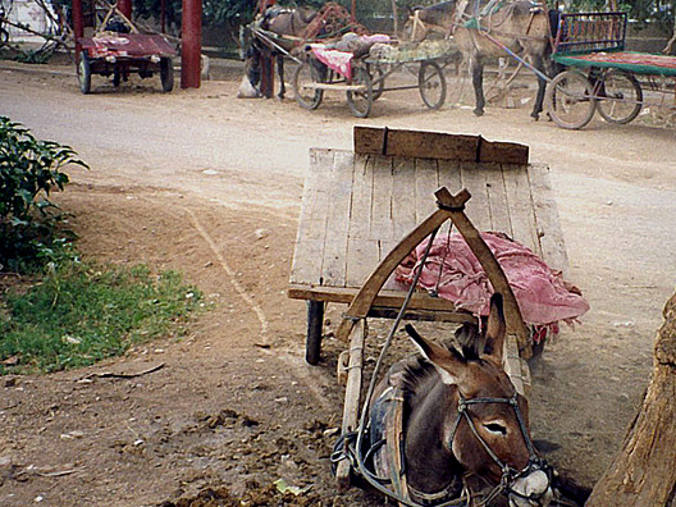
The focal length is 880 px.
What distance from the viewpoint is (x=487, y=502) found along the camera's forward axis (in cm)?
319

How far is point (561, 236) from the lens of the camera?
4801mm

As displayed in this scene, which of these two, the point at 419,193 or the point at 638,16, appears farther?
the point at 638,16

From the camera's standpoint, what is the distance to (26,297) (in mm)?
6176

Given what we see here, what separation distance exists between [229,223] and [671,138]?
769 centimetres

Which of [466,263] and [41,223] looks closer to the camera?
[466,263]

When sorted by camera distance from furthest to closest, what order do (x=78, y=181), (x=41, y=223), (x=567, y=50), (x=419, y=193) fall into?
(x=567, y=50), (x=78, y=181), (x=41, y=223), (x=419, y=193)

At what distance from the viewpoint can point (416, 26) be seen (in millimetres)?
15942

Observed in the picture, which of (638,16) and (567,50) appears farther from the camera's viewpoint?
(638,16)

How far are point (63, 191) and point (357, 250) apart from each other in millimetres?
4345

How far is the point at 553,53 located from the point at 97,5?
10.1 meters

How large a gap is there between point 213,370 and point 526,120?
9.83 metres

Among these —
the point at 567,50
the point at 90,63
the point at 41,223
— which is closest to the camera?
the point at 41,223

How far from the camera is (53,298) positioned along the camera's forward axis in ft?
20.3

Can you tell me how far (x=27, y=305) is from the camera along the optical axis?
6042 mm

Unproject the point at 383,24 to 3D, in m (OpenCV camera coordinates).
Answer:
(1.18, -5.88, 22.77)

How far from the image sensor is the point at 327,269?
4.40 m

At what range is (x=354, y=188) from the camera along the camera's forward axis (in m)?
5.29

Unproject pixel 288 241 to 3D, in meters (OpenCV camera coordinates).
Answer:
(-0.40, -0.10, 7.25)

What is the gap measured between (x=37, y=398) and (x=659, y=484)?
317 centimetres

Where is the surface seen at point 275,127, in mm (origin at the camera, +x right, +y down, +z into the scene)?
(-898, -1838, 12986)

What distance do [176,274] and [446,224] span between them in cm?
267

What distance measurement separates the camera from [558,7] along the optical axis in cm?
1457
